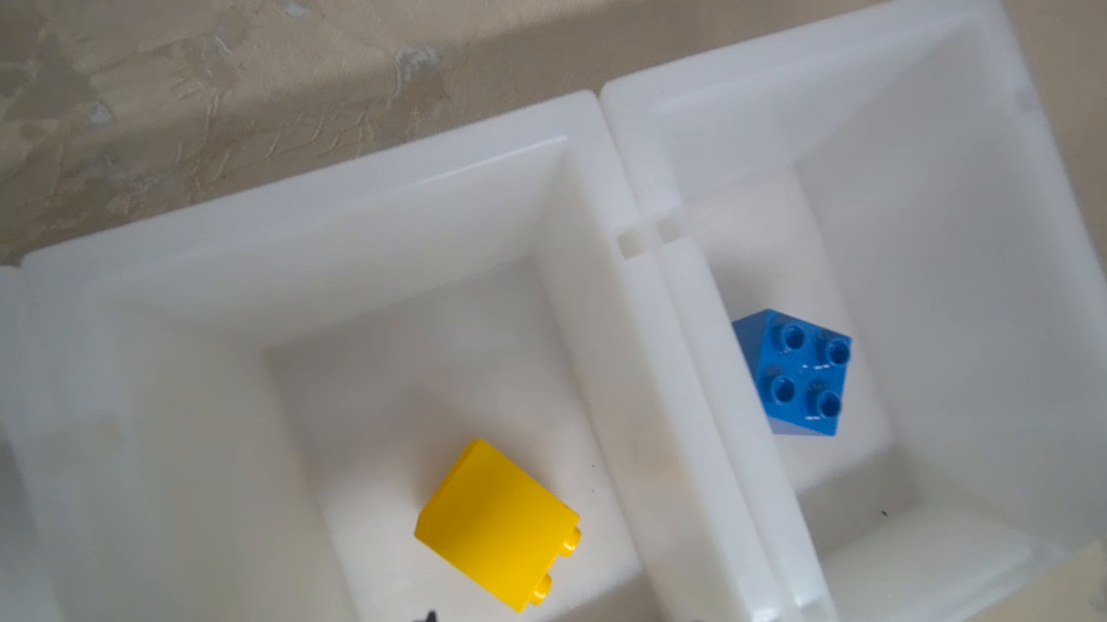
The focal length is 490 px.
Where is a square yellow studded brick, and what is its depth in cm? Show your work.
Pixel: (496, 528)
Edge pixels: (441, 483), (552, 565)
Size in pixels = sqrt((552 - 441)^2 + (565 - 483)^2) = 138 px
Actual size ≈ 3.9 cm
Distance = focal length * actual size / size in pixels = 490 * 3.9 / 138 = 13.8 cm
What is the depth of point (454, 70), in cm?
18.7
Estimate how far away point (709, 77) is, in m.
0.114
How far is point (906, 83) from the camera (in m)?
0.158
